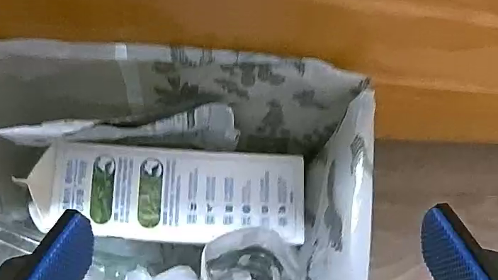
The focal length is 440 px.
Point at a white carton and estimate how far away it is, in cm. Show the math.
Location: (191, 191)
Endpoints: (163, 242), (169, 148)
Apparent size = √((169 - 163)² + (242 - 148)²) = 94 px
Physical size ≈ 6.7 cm
Distance = focal length × physical size / apparent size = 440 × 6.7 / 94 = 31.4 cm
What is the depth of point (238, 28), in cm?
22.6
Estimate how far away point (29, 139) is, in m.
0.235
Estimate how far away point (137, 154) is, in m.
0.303
